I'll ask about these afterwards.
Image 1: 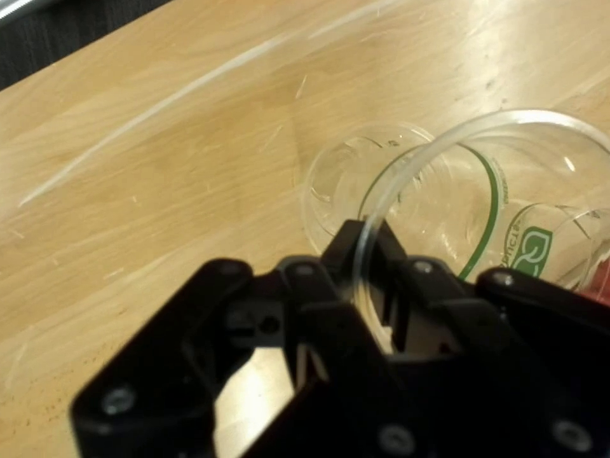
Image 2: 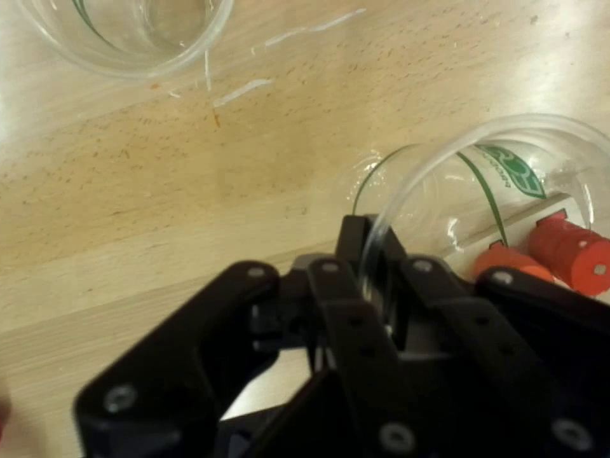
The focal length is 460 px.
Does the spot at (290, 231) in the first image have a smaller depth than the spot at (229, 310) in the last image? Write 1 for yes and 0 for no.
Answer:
0
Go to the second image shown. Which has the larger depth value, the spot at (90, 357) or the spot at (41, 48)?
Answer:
The spot at (90, 357)
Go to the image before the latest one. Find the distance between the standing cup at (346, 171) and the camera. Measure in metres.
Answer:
0.374 m
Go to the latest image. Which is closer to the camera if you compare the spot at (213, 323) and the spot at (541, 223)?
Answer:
The spot at (213, 323)
